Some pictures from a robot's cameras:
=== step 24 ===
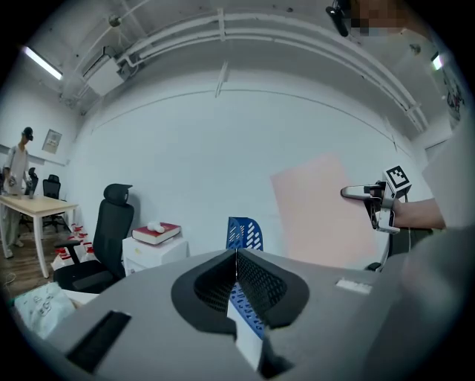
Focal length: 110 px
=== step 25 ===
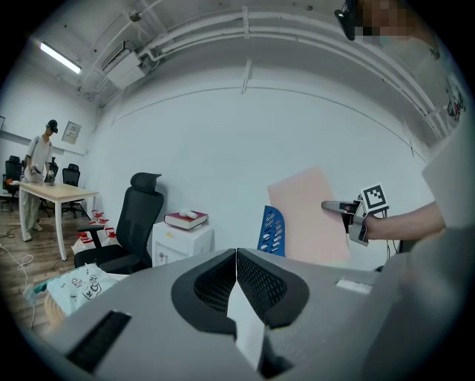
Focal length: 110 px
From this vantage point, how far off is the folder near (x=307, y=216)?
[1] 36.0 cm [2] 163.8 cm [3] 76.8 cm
1
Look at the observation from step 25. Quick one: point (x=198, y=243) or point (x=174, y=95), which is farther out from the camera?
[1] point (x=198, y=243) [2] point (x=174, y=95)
2
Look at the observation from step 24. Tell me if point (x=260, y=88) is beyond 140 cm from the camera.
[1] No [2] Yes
1
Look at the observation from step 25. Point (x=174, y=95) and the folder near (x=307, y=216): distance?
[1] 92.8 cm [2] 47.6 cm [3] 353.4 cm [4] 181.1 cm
4
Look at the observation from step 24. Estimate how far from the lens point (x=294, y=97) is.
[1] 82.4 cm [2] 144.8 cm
1
